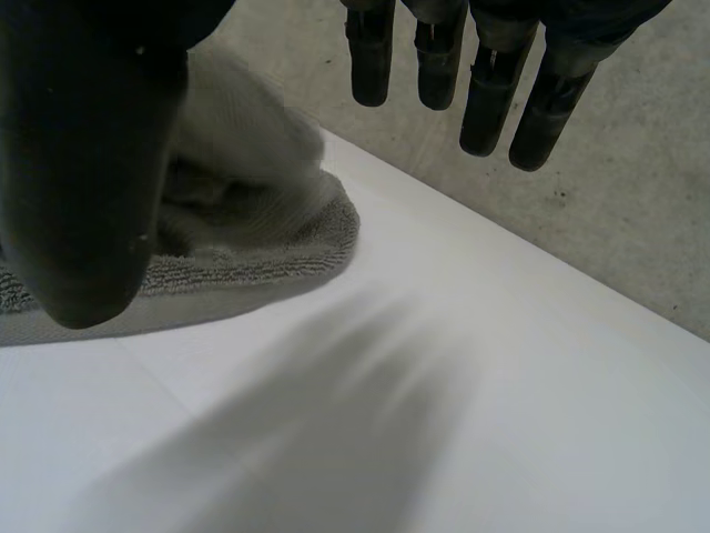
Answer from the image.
Q1. Can you estimate how far pixel 383,202 is from pixel 687,122 in cm? A rough figure will do. Leave out the unit.
A1. 36

Q2. For this image, is pixel 588,383 less than 60cm away from the camera?
A2. yes

Q3. How much distance separates the camera from pixel 642,94 in cm? A rough figure will do. Leave out the unit.
A3. 51

Q4. So how far away from us is pixel 687,122 in this picture in cm? A rough figure will do. Leave out the unit.
A4. 49

Q5. What's the depth to pixel 501,340 in cm? A rough figure will do. Leave out the unit.
A5. 32

Q6. Quick one: pixel 393,110 or pixel 585,132, which is farther out from the camera?
A6. pixel 393,110

Q7. Has pixel 383,202 got more than 85cm of space between it and the camera?
A7. no

Q8. Pixel 393,110 is how far from pixel 585,132 in cm? A rough figure will do. Leave out the unit.
A8. 27

